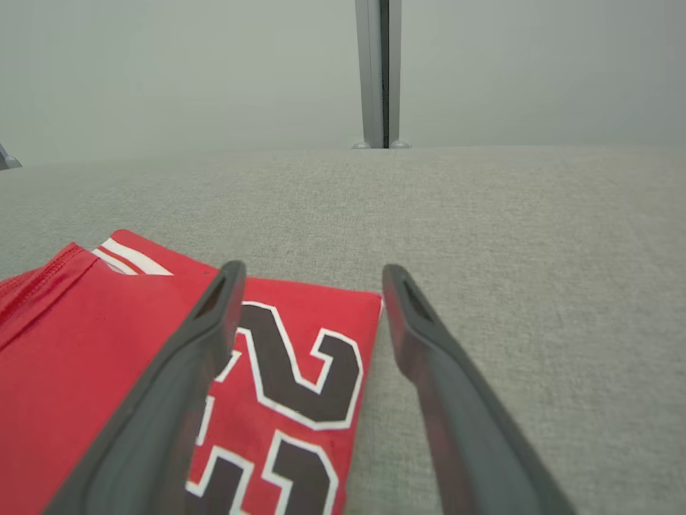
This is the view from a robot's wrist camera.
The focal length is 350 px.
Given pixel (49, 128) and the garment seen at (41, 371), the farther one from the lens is pixel (49, 128).
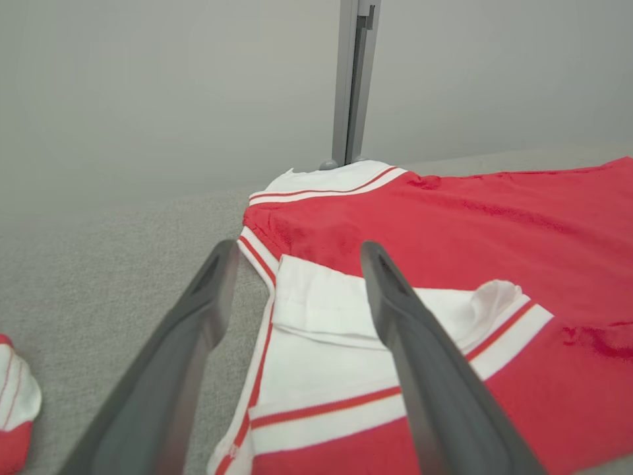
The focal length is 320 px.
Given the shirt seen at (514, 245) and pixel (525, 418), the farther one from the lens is the shirt seen at (514, 245).
